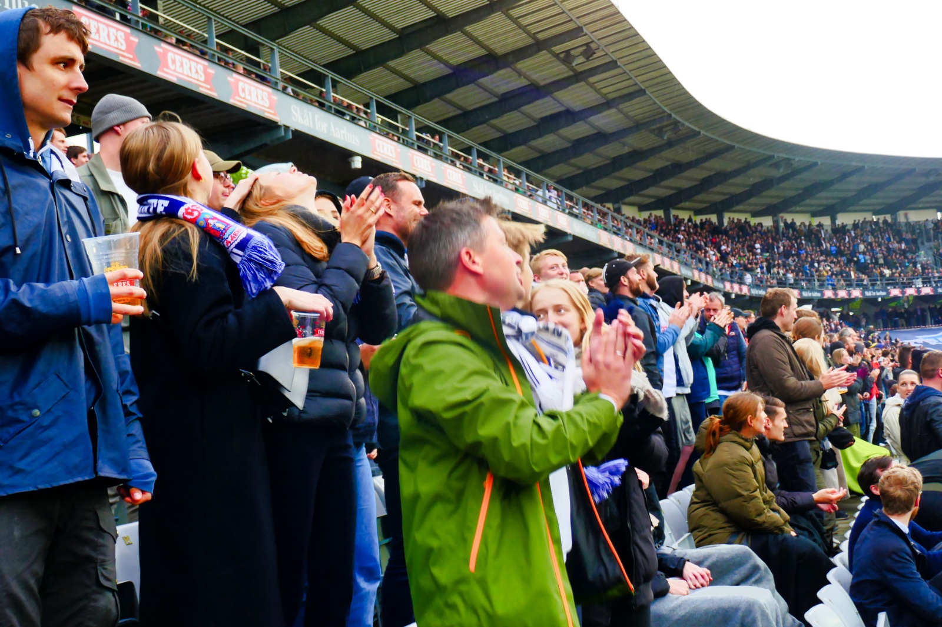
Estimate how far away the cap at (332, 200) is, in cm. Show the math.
Opposite edges: (316, 199), (340, 199)
True size ≈ 11.3 cm
Apparent size = 340 - 316 = 24 px
Focal length ≈ 1150 px
Depth = focal length * true size / apparent size = 1150 * 11.3 / 24 = 541.5 cm
